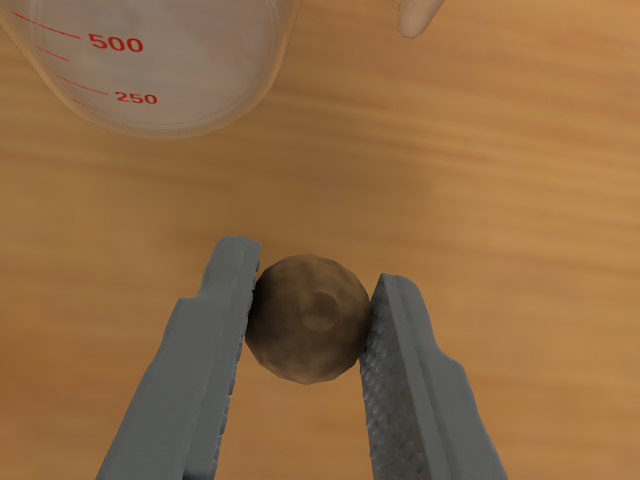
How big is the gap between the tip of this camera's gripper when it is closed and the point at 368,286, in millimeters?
55

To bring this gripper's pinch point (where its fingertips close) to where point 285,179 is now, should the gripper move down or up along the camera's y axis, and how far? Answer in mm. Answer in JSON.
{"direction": "up", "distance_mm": 32}

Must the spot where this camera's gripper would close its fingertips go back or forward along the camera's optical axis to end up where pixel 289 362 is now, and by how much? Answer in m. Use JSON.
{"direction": "back", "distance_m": 0.031}

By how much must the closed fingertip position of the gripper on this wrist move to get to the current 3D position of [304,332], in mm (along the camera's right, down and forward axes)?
(-1, 12, -33)

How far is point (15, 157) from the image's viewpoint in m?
0.183

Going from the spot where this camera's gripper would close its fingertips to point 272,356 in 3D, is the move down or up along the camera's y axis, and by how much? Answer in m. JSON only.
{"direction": "down", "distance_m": 0.018}

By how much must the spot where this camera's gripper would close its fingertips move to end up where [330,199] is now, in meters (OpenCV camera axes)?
(0.007, -0.024, 0.056)

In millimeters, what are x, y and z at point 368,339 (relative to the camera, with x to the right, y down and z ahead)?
(12, 24, 125)

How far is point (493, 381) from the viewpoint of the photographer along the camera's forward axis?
195 millimetres

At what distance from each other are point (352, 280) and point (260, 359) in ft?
0.094

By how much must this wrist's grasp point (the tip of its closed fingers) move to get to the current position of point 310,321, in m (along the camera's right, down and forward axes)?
(0.000, 0.010, -0.032)

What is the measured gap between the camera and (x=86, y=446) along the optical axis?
0.539 feet

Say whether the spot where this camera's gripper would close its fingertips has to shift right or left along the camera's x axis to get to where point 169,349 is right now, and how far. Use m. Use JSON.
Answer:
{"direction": "left", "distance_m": 0.022}

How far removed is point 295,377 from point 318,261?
0.091 feet

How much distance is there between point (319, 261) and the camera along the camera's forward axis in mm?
122

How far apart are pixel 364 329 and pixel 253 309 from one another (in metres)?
0.026

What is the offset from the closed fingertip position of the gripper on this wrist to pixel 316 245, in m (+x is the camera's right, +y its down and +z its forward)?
(0.001, -0.006, 0.050)

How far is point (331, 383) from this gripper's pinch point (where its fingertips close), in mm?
58

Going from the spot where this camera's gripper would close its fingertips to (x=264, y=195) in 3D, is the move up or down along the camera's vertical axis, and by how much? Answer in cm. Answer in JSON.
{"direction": "up", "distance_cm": 2.5}

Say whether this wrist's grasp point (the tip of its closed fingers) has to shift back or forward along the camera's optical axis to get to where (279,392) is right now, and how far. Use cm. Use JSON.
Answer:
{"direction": "forward", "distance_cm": 3.4}
